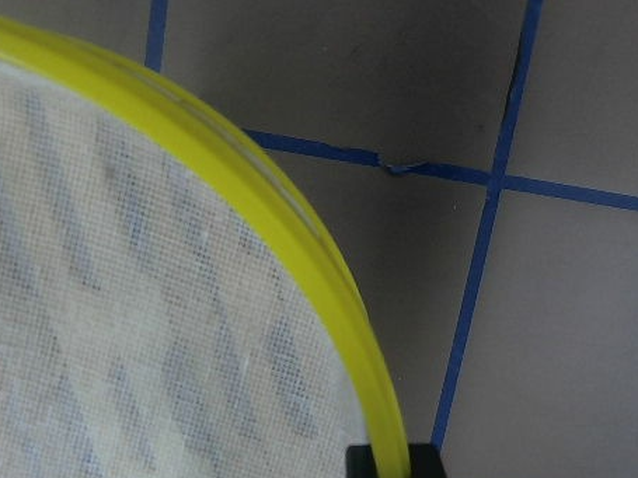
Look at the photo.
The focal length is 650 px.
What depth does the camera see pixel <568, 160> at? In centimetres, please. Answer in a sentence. Pixel <568, 160> lies at roughly 44.9 centimetres from the camera.
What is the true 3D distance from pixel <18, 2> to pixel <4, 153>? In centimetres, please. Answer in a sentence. In the real scene, pixel <18, 2> and pixel <4, 153> are separated by 28.3 centimetres, point to point.
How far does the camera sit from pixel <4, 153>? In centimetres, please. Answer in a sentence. The estimated depth of pixel <4, 153> from the camera is 16.4 centimetres.
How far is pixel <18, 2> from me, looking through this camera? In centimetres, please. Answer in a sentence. Looking through the camera, pixel <18, 2> is about 39.7 centimetres away.
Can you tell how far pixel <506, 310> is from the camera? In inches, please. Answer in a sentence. The estimated depth of pixel <506, 310> from the camera is 18.5 inches.
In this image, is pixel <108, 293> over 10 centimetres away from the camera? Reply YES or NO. YES.
